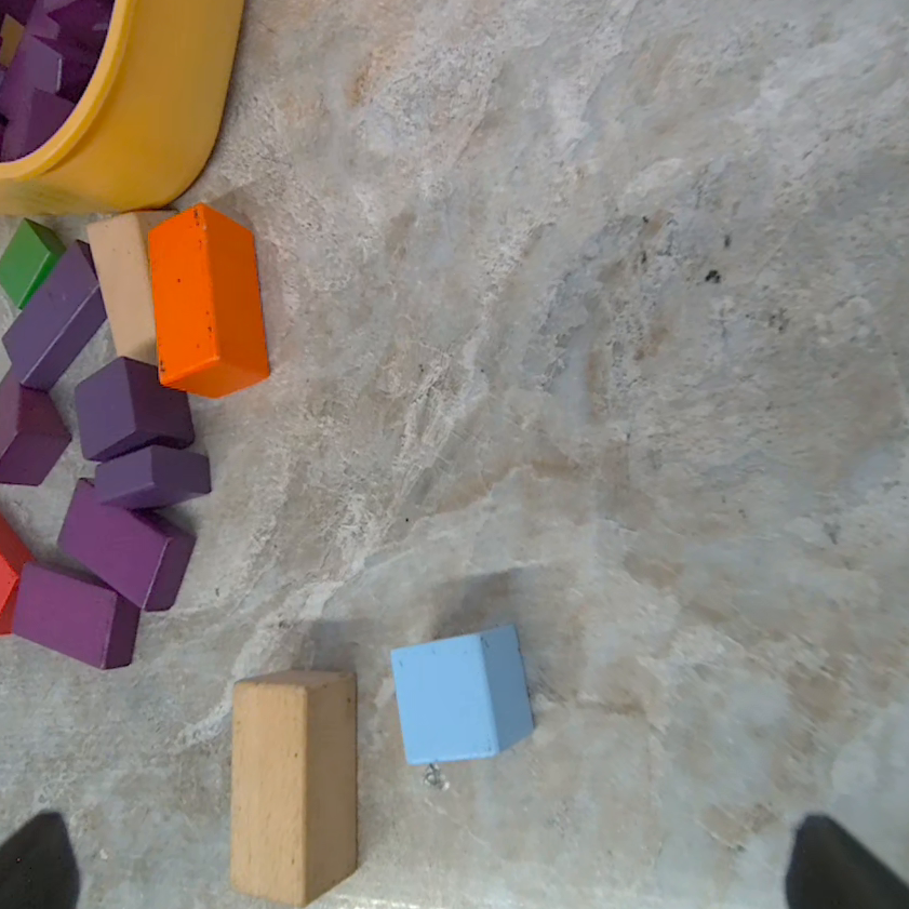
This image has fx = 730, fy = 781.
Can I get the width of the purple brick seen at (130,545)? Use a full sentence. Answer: A gripper closing on the purple brick seen at (130,545) needs an opening of about 34 millimetres.
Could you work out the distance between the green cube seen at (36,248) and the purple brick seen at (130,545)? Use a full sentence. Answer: The green cube seen at (36,248) and the purple brick seen at (130,545) sit about 158 millimetres from each other.
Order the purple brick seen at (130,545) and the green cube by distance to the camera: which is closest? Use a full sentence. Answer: When the purple brick seen at (130,545) and the green cube are compared by distance to the camera, the closer is the purple brick.
